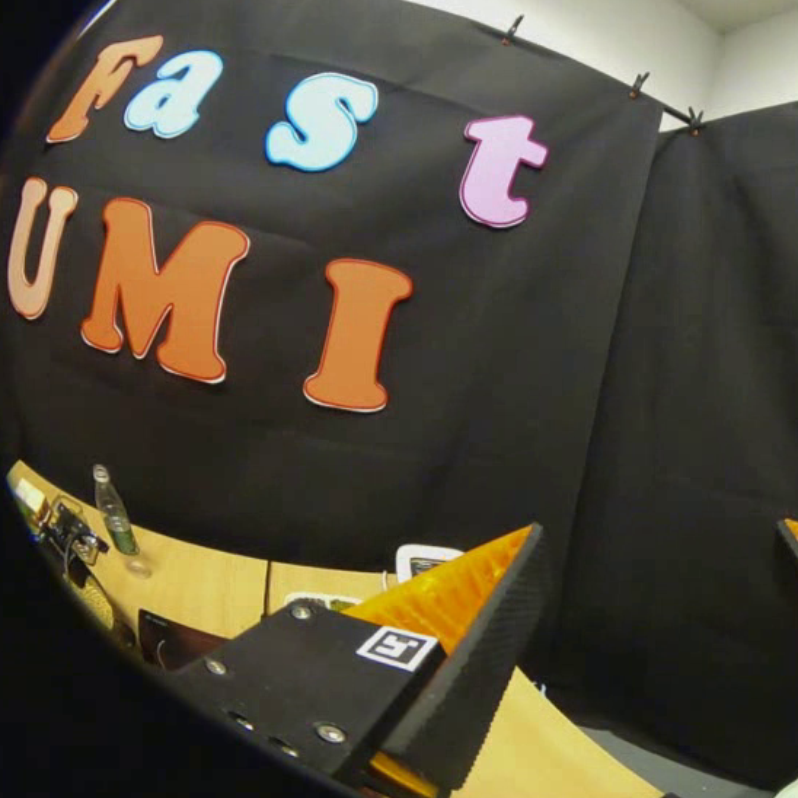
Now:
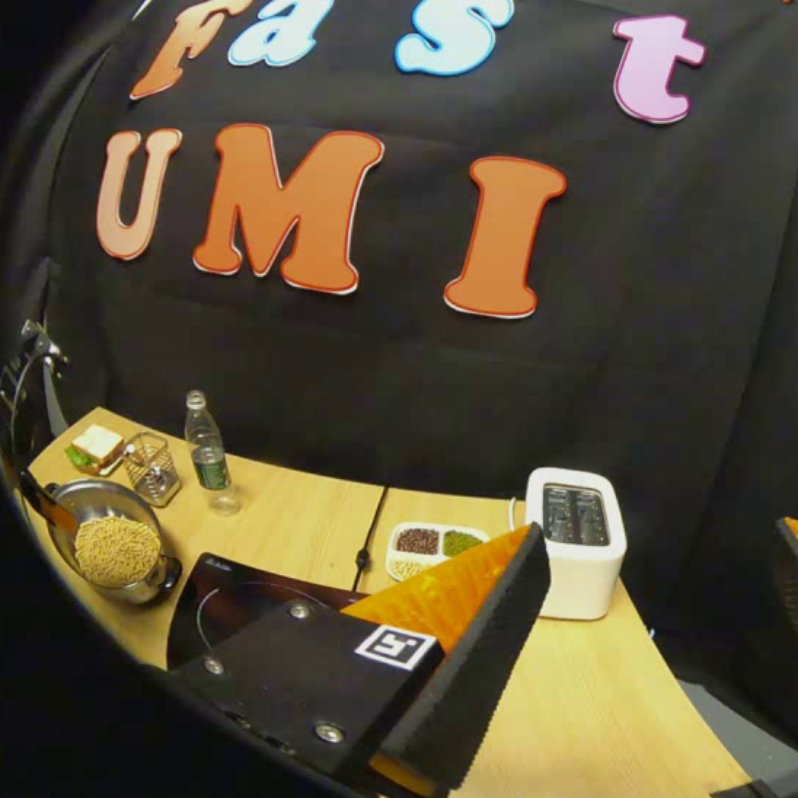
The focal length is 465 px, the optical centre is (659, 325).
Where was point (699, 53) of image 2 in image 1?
[542, 155]
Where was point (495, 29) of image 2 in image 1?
[358, 125]
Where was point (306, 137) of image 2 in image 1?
[181, 223]
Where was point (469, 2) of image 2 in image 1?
[339, 92]
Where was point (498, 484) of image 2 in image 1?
[366, 561]
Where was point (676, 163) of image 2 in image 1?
[515, 265]
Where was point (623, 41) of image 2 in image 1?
[473, 143]
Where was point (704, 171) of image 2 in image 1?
[537, 270]
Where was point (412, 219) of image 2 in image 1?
[275, 314]
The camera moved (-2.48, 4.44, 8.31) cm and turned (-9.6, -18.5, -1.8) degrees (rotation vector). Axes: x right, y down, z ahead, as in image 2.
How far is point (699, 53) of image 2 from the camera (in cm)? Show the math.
Match in image 1: (542, 155)
Lens distortion: too large to triangulate
Depth ≈ 75.2 cm
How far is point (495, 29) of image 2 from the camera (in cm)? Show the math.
Match in image 1: (358, 125)
Lens distortion: too large to triangulate
Depth ≈ 61.1 cm
